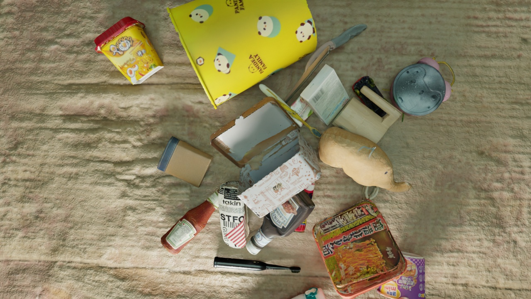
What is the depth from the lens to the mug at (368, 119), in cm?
86.3
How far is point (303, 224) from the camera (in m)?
0.879
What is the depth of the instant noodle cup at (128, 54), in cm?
88.6
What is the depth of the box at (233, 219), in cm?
90.6
